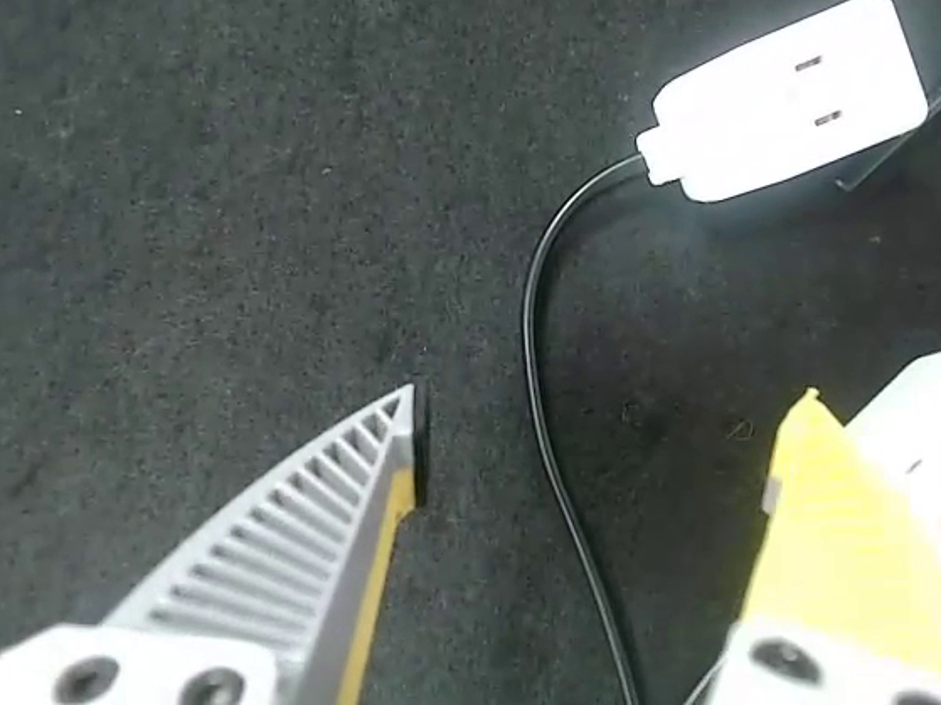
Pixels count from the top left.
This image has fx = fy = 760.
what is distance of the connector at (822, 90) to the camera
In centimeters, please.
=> 15.7 centimeters
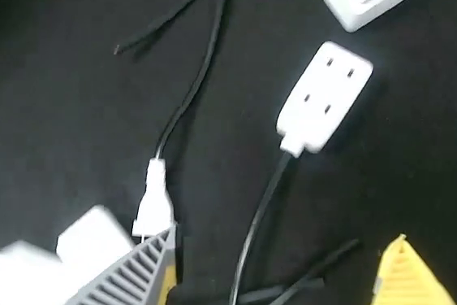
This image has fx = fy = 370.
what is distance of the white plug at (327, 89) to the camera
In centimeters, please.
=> 18.9 centimeters
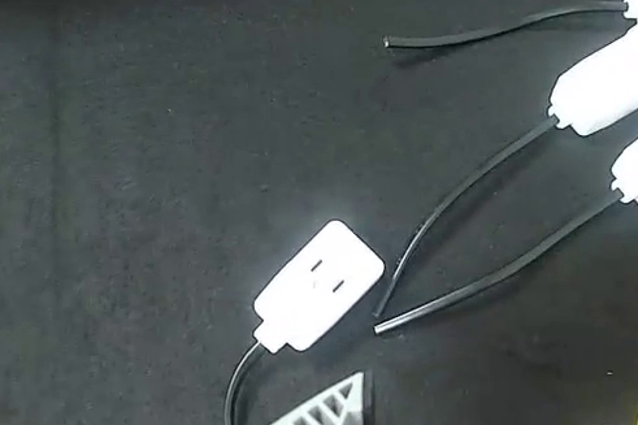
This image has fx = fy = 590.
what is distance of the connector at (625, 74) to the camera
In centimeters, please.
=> 27.1 centimeters
